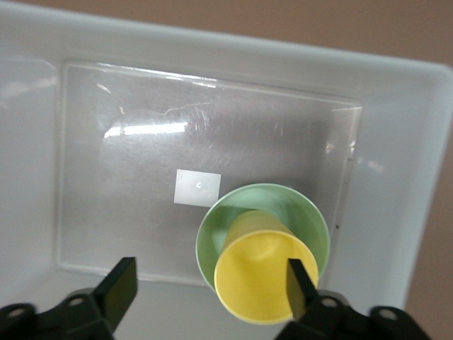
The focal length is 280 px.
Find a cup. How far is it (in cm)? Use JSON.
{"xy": [258, 246], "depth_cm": 28.0}
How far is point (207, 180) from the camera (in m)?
0.281
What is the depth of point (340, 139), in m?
0.276
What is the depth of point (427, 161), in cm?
18.7
